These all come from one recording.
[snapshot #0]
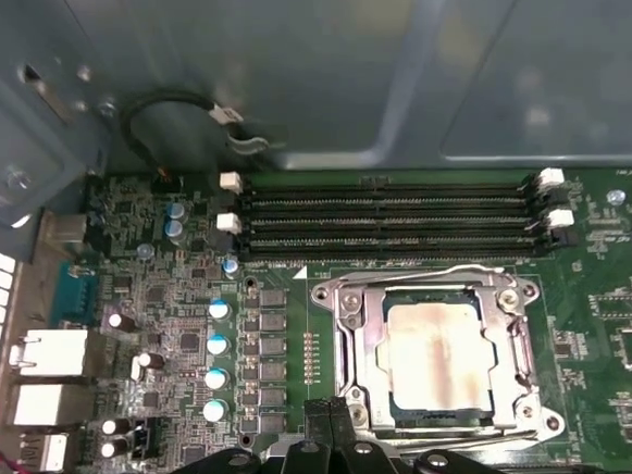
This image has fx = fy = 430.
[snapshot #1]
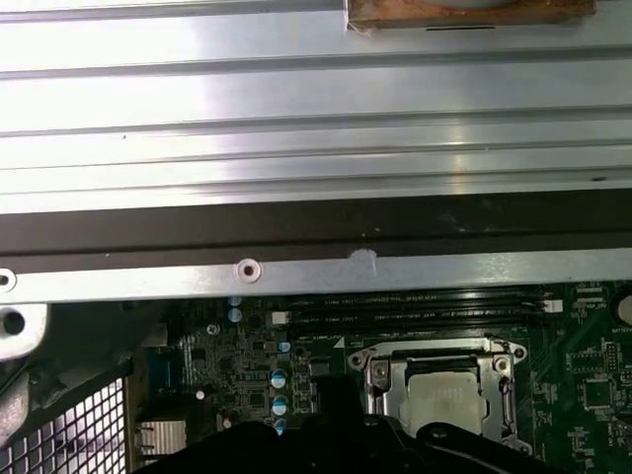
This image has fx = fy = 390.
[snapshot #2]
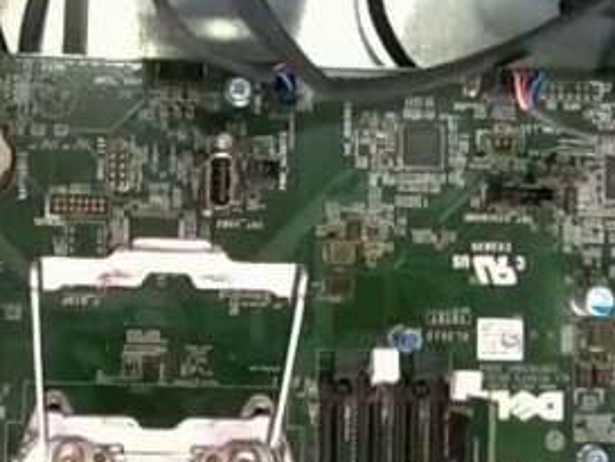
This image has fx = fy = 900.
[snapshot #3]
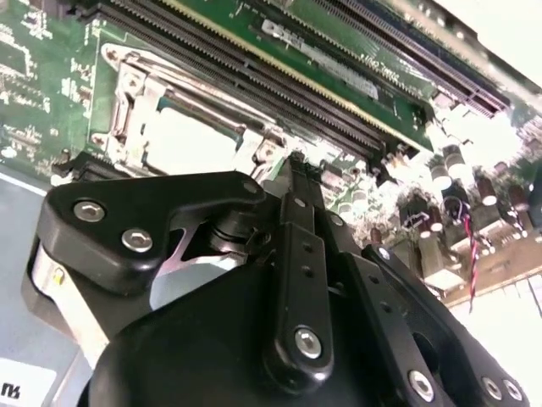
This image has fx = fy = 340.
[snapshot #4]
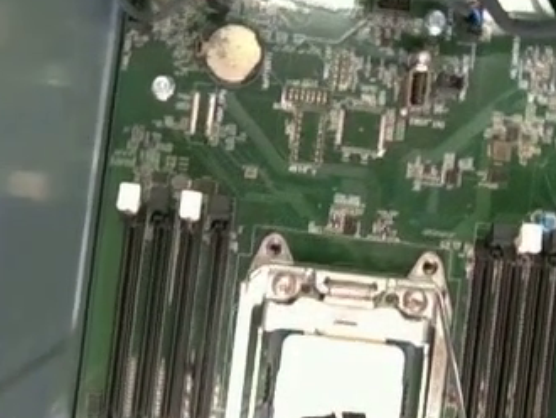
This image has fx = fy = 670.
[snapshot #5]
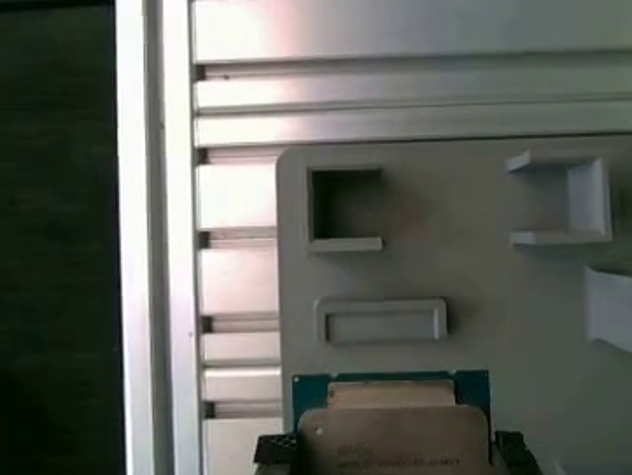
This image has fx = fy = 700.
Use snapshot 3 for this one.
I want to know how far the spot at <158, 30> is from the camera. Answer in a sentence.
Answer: From the lens, the spot at <158, 30> is about 133 mm away.
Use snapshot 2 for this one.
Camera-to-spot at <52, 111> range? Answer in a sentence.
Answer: The z-distance from the camera to the spot at <52, 111> is 238 mm.
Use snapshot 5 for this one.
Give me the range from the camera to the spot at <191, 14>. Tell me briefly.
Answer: The spot at <191, 14> is at a depth of 333 mm.
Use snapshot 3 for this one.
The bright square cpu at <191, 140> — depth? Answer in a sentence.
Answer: The range from the camera to the bright square cpu at <191, 140> is 164 mm.
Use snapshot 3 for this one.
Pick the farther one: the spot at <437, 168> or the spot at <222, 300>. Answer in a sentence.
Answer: Of the spot at <437, 168> and the spot at <222, 300>, the one sitting further away is the spot at <437, 168>.
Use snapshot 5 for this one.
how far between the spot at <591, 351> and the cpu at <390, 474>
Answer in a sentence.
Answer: The vector from the spot at <591, 351> to the cpu at <390, 474> has a length of 194 mm.
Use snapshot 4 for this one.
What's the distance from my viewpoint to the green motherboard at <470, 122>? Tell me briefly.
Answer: The green motherboard at <470, 122> sits 239 mm from the camera.
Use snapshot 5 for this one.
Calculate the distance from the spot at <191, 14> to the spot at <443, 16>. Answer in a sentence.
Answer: From the spot at <191, 14> to the spot at <443, 16> it is 121 mm.
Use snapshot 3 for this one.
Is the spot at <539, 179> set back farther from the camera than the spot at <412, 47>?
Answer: Yes.
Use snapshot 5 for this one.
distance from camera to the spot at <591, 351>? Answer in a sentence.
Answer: Seen from the camera, the spot at <591, 351> lies at a depth of 316 mm.
